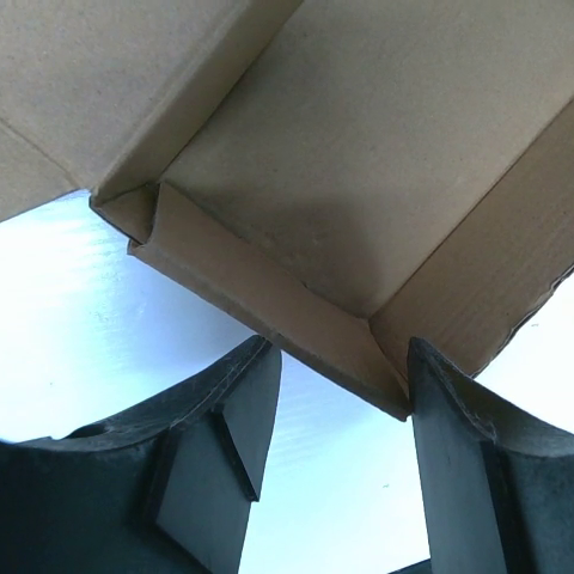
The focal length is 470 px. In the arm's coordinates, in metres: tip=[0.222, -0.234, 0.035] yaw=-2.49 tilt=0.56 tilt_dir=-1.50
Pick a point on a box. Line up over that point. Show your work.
Box: at (366, 176)
Going straight down, the gripper lands at: (342, 342)
Gap right in the picture ~ 0.017 m
Gap up in the picture ~ 0.047 m
Picture right, in the arm's axes = (cos(yaw), sin(yaw)) = (cos(-2.49), sin(-2.49)) = (-0.795, -0.606)
Picture up, in the arm's axes = (-sin(yaw), cos(yaw)) = (0.606, -0.795)
Move = gap right * picture right + gap up * picture up = 0.017 * (-0.795, -0.606) + 0.047 * (0.606, -0.795) = (0.015, -0.048) m
Goal = tip + move = (0.222, -0.234) + (0.015, -0.048) = (0.237, -0.282) m
Distance to move = sqrt(0.015**2 + (-0.048)**2) = 0.050 m
Lined up before the move (within 0.02 m)? 0.050 >= 0.02, so no
